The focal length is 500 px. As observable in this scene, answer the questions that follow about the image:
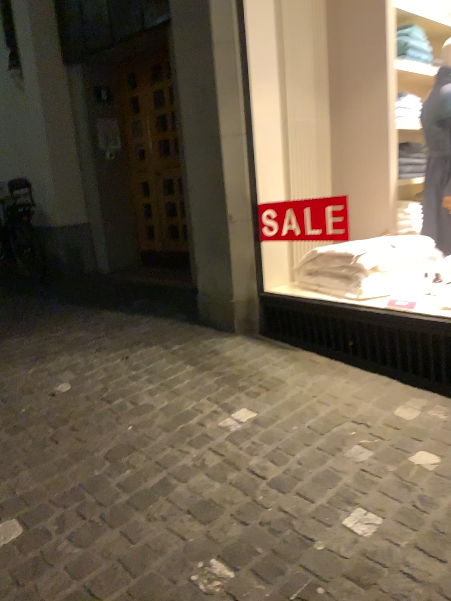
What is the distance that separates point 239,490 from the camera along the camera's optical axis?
1.86 meters

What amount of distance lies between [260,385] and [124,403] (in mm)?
722

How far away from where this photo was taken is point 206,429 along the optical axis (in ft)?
7.52

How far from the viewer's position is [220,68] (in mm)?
3086

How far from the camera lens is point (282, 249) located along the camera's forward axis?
3406mm

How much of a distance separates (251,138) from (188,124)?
1.43 ft

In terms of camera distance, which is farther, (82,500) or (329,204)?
(329,204)

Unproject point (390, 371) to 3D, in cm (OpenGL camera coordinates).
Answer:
(98, -46, -298)

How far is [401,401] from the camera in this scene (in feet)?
8.01

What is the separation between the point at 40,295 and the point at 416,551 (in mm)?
4154

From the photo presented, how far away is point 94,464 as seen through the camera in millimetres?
2070

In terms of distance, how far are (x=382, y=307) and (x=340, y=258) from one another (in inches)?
17.2

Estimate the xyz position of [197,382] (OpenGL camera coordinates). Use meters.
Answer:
(-0.15, -0.49, -2.77)

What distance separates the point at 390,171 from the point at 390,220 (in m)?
0.36

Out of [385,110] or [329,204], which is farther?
[385,110]

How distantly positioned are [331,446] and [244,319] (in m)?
1.42

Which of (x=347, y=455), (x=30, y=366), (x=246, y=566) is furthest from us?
(x=30, y=366)

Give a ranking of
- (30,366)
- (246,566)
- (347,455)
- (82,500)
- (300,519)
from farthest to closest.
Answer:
1. (30,366)
2. (347,455)
3. (82,500)
4. (300,519)
5. (246,566)

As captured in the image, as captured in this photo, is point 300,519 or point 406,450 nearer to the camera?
point 300,519

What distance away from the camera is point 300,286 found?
10.8 ft

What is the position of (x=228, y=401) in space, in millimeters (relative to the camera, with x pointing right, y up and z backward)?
(17, -545, -2541)

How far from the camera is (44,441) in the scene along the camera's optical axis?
7.46ft

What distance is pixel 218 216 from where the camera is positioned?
3326mm
